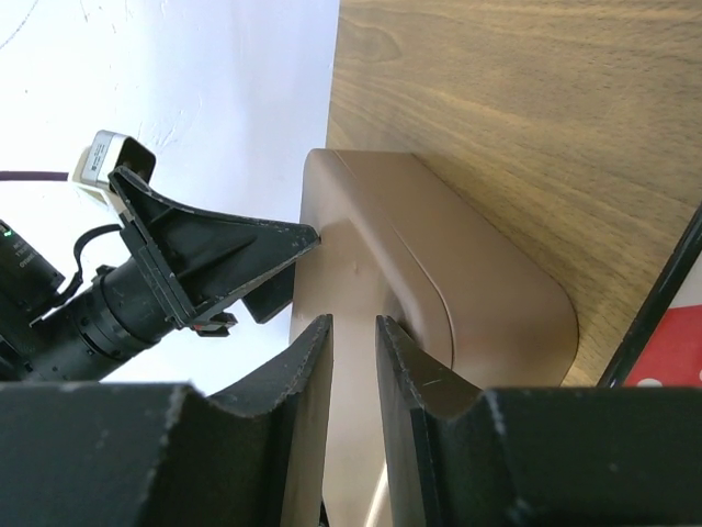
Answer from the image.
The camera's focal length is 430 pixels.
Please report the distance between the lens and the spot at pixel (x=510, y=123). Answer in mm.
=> 194
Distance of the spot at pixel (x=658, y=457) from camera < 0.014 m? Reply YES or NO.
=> NO
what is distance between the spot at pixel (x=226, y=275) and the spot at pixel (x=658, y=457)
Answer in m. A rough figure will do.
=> 0.24
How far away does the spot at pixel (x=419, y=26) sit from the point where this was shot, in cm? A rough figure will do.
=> 28
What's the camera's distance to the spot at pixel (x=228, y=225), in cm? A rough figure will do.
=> 25
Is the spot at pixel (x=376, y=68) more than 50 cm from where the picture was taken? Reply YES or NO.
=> NO
